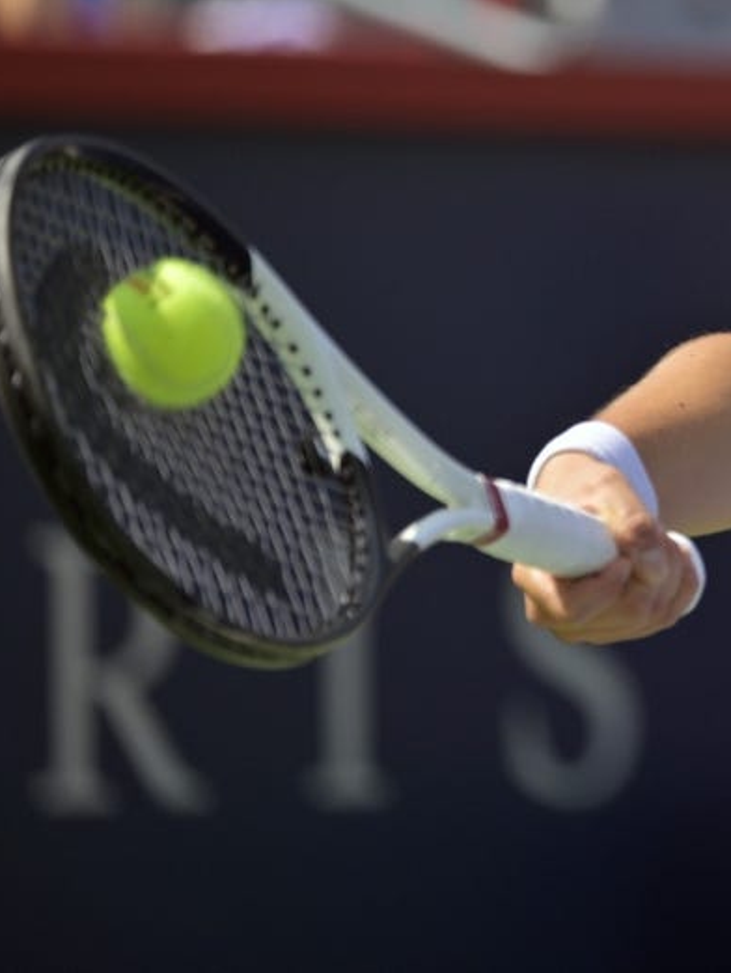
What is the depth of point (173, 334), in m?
5.03
